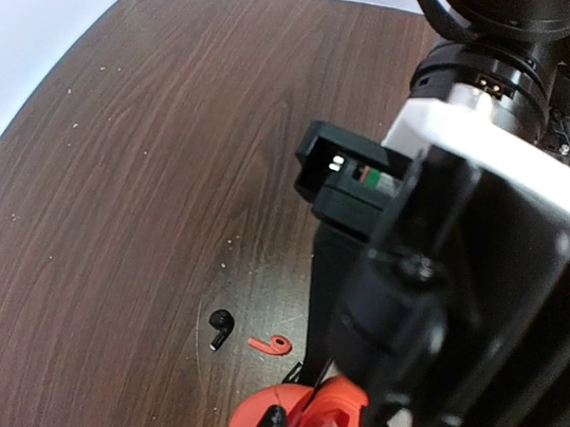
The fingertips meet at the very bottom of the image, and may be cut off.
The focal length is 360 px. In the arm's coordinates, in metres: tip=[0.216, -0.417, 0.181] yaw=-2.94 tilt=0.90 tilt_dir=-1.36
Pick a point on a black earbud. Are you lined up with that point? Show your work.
Black earbud: pixel (221, 320)
Where the gripper would land if lowered straight down: (323, 419)
Offset right in the picture ~ -0.079 m
Offset up in the picture ~ 0.066 m
Picture right, in the arm's axes = (cos(yaw), sin(yaw)) = (cos(-2.94), sin(-2.94)) = (-0.980, -0.200)
Picture up, in the arm's axes = (-sin(yaw), cos(yaw)) = (0.200, -0.980)
Move = offset right * picture right + offset up * picture up = -0.079 * (-0.980, -0.200) + 0.066 * (0.200, -0.980) = (0.091, -0.049) m
Goal = tip + move = (0.216, -0.417) + (0.091, -0.049) = (0.307, -0.466) m
Distance to move = sqrt(0.091**2 + (-0.049)**2) = 0.103 m
Lined up (within 0.02 m)? 0.103 >= 0.02, so no
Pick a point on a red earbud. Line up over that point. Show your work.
Red earbud: pixel (280, 345)
Where the gripper would land if lowered straight down: (323, 419)
Offset right in the picture ~ -0.034 m
Offset up in the picture ~ 0.050 m
Picture right, in the arm's axes = (cos(yaw), sin(yaw)) = (cos(-2.94), sin(-2.94)) = (-0.980, -0.200)
Picture up, in the arm's axes = (-sin(yaw), cos(yaw)) = (0.200, -0.980)
Move = offset right * picture right + offset up * picture up = -0.034 * (-0.980, -0.200) + 0.050 * (0.200, -0.980) = (0.043, -0.042) m
Goal = tip + move = (0.216, -0.417) + (0.043, -0.042) = (0.259, -0.459) m
Distance to move = sqrt(0.043**2 + (-0.042)**2) = 0.060 m
Lined up before moving (within 0.02 m)? 0.060 >= 0.02, so no
